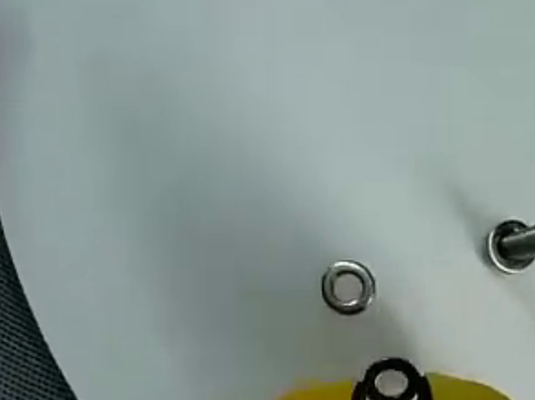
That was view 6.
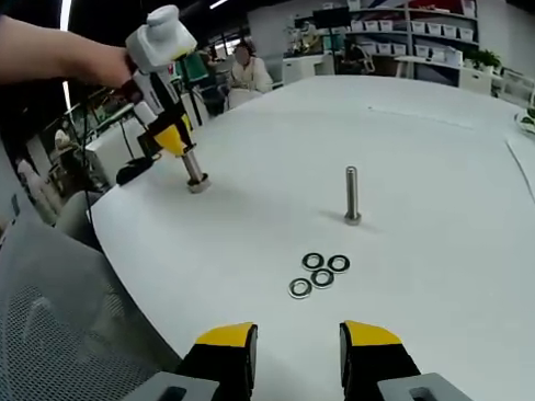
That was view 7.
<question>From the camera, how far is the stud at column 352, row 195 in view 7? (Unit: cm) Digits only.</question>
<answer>20.6</answer>
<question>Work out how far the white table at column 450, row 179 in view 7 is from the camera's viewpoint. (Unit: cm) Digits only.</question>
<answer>23.7</answer>
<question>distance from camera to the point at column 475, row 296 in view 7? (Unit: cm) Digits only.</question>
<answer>11.9</answer>
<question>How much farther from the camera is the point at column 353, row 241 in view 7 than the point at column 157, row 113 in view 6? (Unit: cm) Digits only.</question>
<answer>3.3</answer>
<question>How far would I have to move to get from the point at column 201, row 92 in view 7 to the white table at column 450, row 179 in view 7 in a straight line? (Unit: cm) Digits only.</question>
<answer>273.7</answer>
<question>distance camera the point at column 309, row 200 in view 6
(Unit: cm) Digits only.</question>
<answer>14.6</answer>
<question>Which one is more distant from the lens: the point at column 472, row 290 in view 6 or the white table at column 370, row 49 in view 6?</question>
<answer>white table at column 370, row 49 in view 6</answer>
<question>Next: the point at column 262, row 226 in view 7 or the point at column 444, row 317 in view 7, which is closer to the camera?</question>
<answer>point at column 444, row 317 in view 7</answer>
